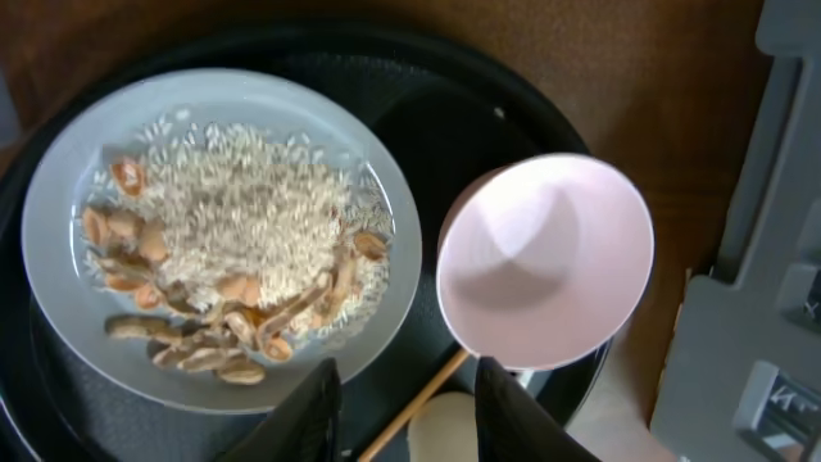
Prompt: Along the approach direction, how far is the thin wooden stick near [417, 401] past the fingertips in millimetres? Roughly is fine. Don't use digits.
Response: one hundred thirty-seven millimetres

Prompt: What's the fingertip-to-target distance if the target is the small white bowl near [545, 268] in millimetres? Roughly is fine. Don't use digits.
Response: one hundred ninety-seven millimetres

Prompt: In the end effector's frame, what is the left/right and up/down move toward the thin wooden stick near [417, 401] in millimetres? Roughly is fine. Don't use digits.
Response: right: five millimetres / down: one hundred sixty-one millimetres

